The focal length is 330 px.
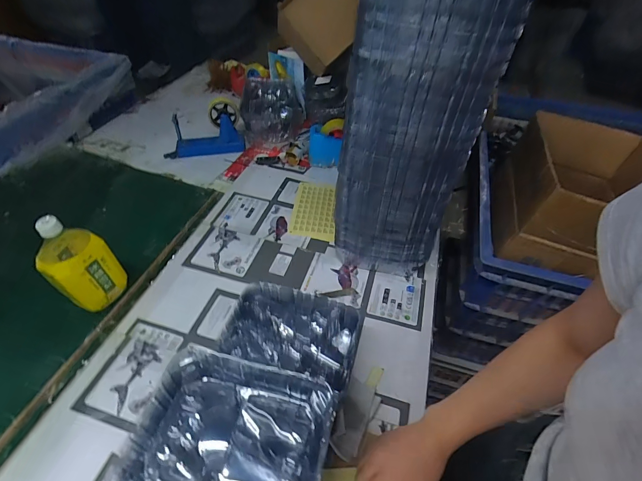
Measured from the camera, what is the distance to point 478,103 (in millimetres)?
458

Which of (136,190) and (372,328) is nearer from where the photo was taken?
(372,328)

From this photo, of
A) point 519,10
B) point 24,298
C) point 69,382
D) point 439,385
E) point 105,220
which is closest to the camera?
point 519,10

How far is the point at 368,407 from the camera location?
542 mm

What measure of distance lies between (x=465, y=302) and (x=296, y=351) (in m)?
0.450

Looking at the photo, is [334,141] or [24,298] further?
[334,141]

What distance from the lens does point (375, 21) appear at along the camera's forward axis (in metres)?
0.425

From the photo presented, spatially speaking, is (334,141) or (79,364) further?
(334,141)

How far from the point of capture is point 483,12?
1.273 feet

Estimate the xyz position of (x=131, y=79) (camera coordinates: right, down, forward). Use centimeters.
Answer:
(-66.7, -56.5, 117.5)

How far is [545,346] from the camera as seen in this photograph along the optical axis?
380 mm

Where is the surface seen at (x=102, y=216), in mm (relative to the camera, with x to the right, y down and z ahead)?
(-536, -60, 819)

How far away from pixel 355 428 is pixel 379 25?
57.4cm

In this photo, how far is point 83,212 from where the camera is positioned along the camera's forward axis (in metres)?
0.820

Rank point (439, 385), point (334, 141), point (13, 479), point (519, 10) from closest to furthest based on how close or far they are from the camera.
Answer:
point (519, 10) < point (13, 479) < point (334, 141) < point (439, 385)

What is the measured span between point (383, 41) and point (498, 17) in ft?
0.438

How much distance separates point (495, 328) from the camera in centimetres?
80.1

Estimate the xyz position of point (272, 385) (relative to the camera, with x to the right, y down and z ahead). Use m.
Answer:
(-0.064, 0.192, 0.441)

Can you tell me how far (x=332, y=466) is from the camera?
0.490 metres

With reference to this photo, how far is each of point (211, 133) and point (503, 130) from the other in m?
1.000

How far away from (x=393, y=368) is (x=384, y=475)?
20.8cm

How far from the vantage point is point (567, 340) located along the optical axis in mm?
364

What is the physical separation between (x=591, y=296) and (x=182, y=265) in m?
0.698
